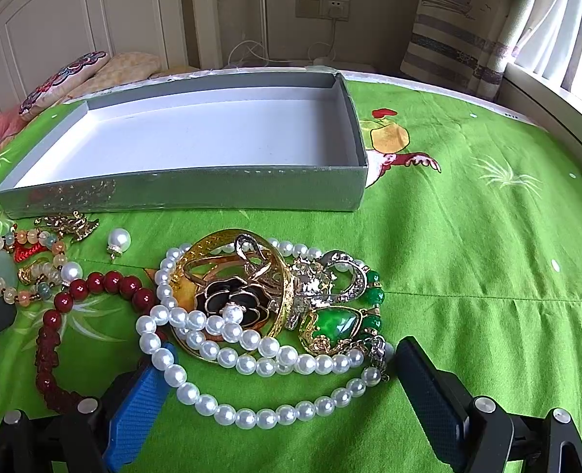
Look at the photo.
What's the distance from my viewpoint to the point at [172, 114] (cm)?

26.9

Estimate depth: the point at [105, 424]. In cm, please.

5.6

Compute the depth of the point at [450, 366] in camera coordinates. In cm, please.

10.8

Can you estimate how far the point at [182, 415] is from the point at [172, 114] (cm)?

27.1

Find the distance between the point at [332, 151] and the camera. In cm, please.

21.1

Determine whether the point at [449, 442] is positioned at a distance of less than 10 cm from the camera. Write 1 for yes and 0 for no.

1

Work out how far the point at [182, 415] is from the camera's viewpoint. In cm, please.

9.6

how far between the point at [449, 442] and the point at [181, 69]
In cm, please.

113.1

